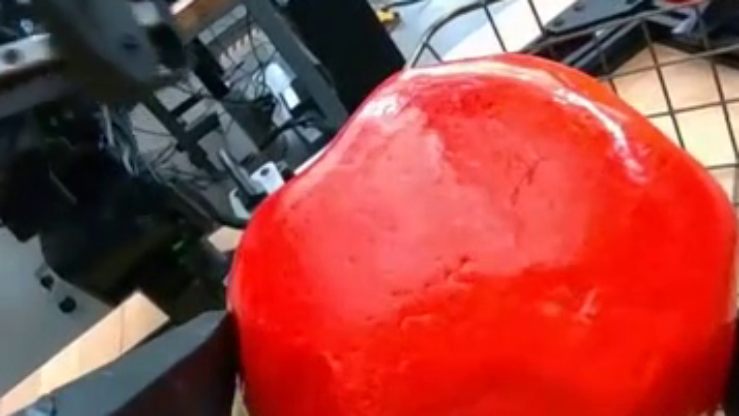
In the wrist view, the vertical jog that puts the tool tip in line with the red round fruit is 1.6cm up.
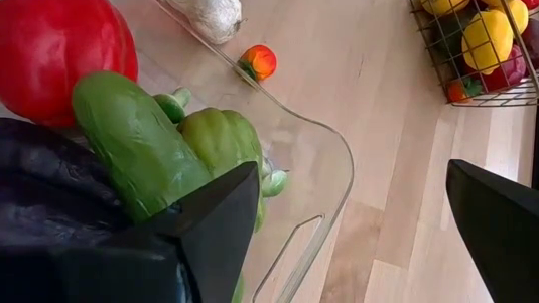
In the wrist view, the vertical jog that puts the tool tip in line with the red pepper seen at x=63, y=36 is 3.5cm up.
